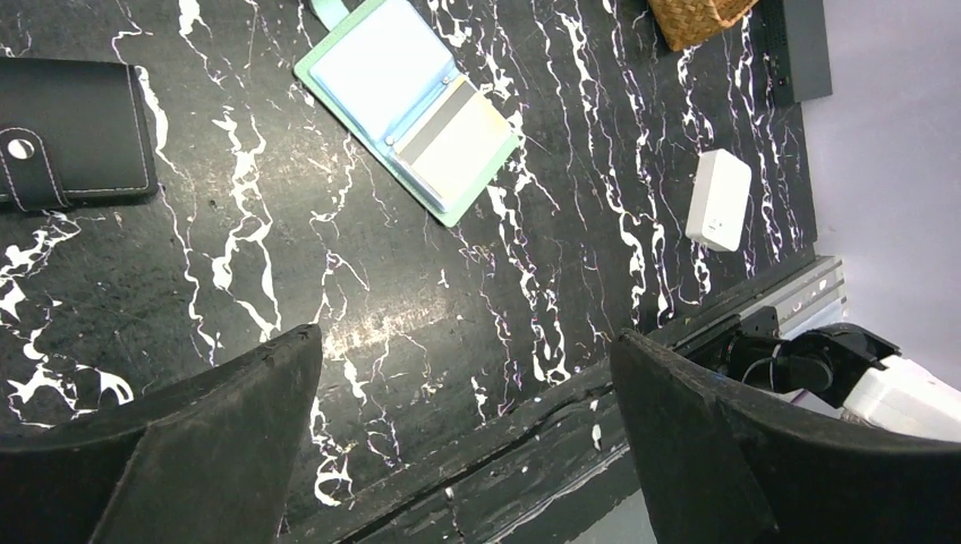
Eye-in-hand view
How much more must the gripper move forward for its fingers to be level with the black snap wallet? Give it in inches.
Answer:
5.2
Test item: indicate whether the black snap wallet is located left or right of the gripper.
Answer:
left
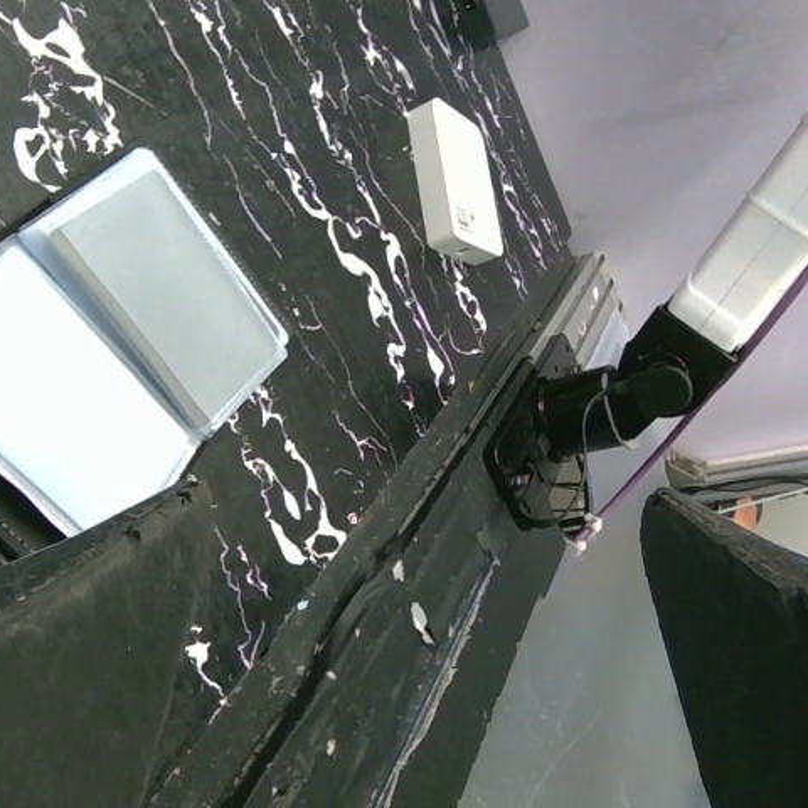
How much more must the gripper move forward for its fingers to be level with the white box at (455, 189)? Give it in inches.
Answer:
13.7
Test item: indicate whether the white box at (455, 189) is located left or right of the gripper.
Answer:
right
